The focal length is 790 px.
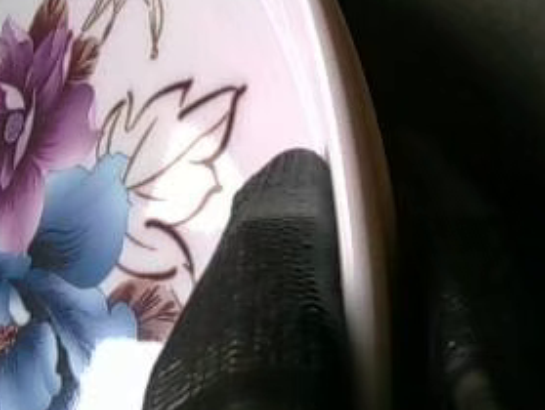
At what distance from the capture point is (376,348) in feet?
0.221

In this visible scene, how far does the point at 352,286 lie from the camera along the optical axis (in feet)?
0.226

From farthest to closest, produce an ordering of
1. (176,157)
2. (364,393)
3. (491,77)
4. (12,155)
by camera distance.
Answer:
(12,155)
(176,157)
(491,77)
(364,393)

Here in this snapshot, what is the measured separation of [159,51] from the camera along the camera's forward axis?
128mm

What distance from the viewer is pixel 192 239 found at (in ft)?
0.389

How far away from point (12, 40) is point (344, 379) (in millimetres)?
120

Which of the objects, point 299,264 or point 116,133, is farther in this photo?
point 116,133

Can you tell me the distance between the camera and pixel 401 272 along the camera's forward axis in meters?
0.072

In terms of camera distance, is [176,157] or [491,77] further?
[176,157]

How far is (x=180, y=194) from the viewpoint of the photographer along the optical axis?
0.121 meters

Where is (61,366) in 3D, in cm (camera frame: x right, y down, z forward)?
(-3.5, 2.6, 13.5)

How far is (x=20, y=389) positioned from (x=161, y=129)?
0.053 m

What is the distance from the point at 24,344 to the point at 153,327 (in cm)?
3.2

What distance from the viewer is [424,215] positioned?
0.239ft

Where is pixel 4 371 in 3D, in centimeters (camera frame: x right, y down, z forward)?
(-4.7, 2.9, 14.5)

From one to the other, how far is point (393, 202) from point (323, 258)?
11mm

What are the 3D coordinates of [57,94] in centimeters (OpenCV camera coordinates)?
(-4.0, -2.0, 14.5)

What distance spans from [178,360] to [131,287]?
0.059 m

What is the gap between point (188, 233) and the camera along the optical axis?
11.9 centimetres

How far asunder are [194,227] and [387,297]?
0.054m

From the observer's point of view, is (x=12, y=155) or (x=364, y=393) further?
(x=12, y=155)

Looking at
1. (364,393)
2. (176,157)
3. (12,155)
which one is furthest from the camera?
(12,155)

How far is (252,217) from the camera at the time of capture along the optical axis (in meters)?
0.077
